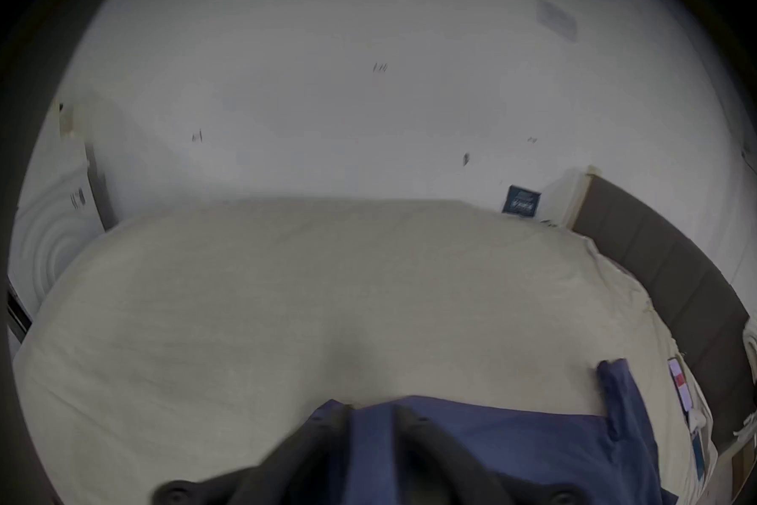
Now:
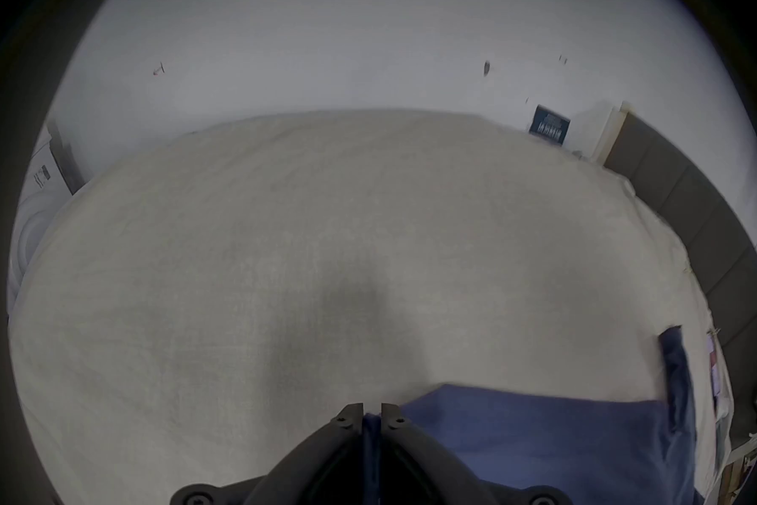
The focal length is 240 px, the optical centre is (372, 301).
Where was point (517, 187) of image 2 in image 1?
[473, 273]
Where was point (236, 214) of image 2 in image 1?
[281, 293]
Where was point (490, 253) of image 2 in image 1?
[441, 326]
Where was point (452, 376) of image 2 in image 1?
[409, 394]
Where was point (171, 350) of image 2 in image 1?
[246, 375]
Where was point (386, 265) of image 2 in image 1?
[376, 334]
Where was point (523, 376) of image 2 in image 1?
[454, 397]
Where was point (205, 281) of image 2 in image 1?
[267, 336]
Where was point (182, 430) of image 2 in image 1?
[254, 419]
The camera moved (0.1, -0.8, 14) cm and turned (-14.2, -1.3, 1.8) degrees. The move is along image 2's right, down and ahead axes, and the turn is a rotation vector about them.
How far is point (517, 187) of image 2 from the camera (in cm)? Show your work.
Same point in image 1: (473, 273)
Lens distortion: too large to triangulate
Estimated depth: about 28.2 cm
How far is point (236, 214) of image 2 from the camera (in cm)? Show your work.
Same point in image 1: (281, 293)
Lens distortion: too large to triangulate
Estimated depth: about 20.9 cm
